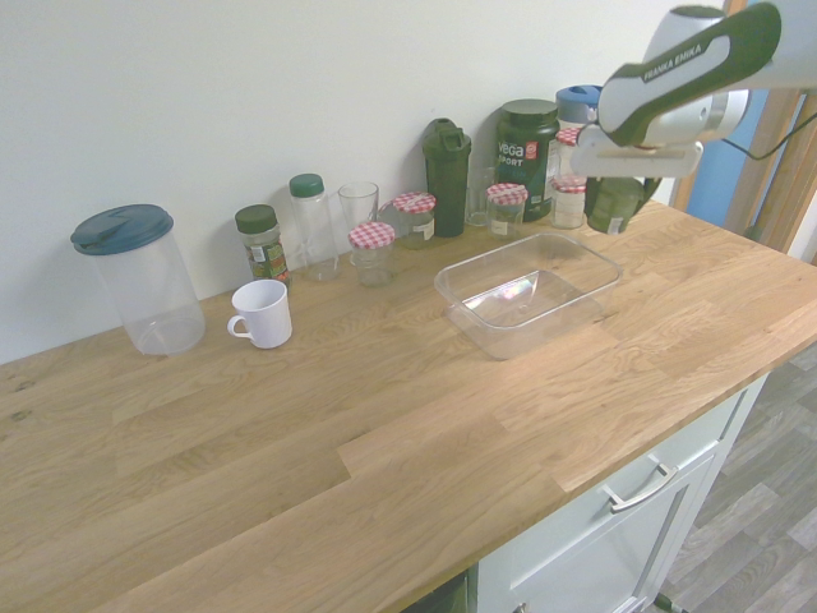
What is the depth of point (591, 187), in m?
0.837
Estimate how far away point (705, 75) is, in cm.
48.4
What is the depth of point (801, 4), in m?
0.410
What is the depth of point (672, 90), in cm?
52.5
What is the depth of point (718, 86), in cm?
48.0
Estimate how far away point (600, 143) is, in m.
0.762
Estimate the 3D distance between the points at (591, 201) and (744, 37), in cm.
42.5
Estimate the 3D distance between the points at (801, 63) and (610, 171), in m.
0.380
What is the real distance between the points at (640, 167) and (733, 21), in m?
0.357
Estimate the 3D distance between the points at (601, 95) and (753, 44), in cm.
20.4
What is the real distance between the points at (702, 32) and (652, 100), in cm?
7.9
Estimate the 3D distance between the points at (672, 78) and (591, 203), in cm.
35.1
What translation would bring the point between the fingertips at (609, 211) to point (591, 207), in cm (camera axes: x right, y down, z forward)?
-4.0, -0.3, -2.2
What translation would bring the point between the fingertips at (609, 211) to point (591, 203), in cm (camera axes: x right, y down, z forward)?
-4.3, -0.8, -2.9
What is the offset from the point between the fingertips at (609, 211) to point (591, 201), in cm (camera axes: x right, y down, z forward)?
-4.4, -1.1, -3.4
